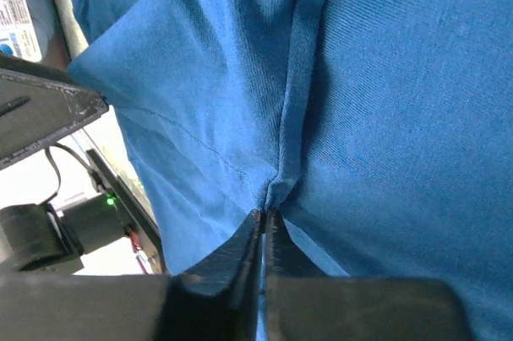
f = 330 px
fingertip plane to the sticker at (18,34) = 198 mm
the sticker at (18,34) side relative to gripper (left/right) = left
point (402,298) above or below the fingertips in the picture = below
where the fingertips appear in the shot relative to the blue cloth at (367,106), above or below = below
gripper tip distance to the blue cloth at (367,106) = 72 mm
